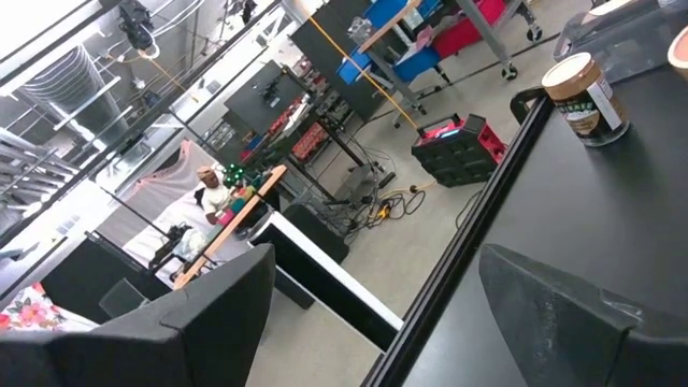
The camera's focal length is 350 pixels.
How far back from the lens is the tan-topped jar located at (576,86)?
0.413 m

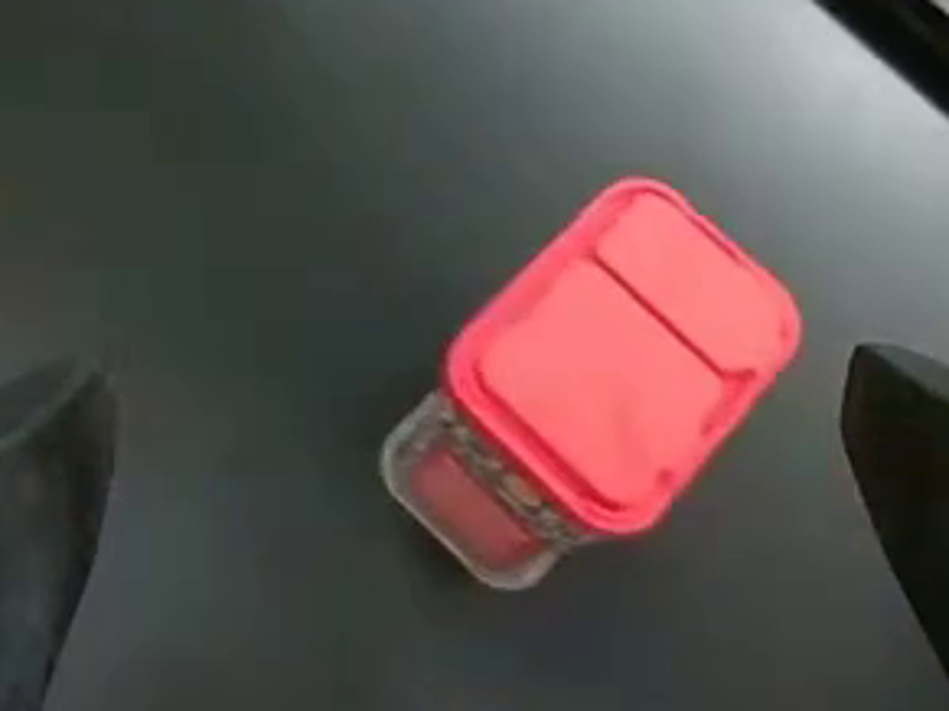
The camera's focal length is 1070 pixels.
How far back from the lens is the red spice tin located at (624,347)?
0.200 m

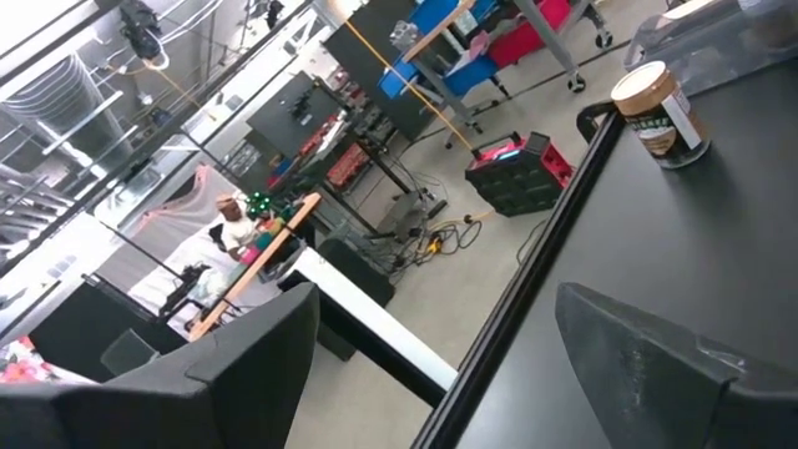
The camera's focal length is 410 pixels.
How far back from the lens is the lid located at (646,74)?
0.435 m

